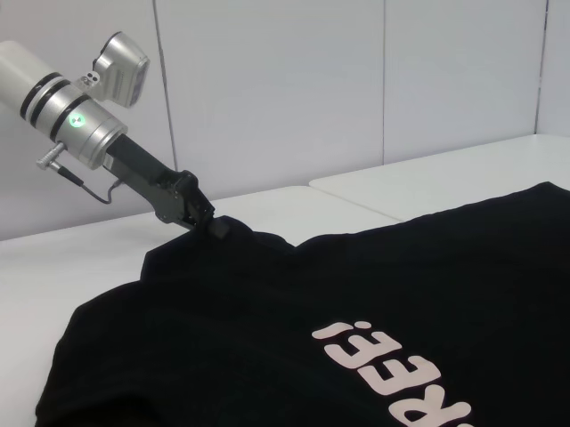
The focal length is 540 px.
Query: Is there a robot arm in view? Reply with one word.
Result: Yes
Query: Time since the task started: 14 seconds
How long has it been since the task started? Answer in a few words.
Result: 14 seconds
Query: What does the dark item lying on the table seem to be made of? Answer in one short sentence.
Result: It seems to be made of fabric.
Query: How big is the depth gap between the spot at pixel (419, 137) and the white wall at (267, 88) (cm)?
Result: 17.6
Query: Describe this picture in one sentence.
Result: A silver and white robot arm with a black gripper reaches down to a black garment with pale lettering, spread on a white table in front of pale wall panels.
